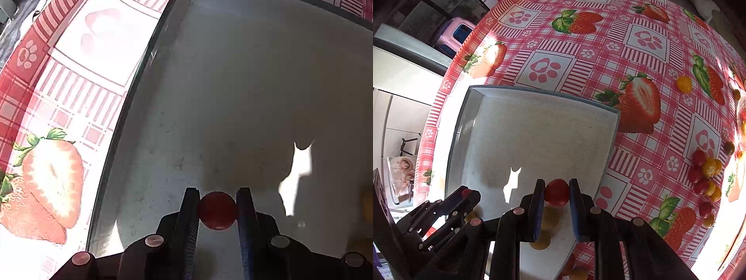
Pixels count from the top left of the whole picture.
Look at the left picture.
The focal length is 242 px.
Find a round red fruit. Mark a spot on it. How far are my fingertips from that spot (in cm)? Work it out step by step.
Where the fingertips would meet: at (217, 195), depth ≈ 13.1 cm
Round red fruit: at (217, 210), depth ≈ 11.0 cm
Ahead = object depth - fingertip depth = 11.0 - 13.1 = -2.1 cm
Right of the fingertips ≈ 0.0 cm
Down from the fingertips ≈ 0.2 cm
Distance = sqrt(ahead^2 + right^2 + down^2) = sqrt((-2.1)^2 + 0.0^2 + 0.2^2) = 2.1 cm
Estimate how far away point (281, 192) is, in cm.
14.6
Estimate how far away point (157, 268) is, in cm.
6.8
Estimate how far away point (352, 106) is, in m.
0.164
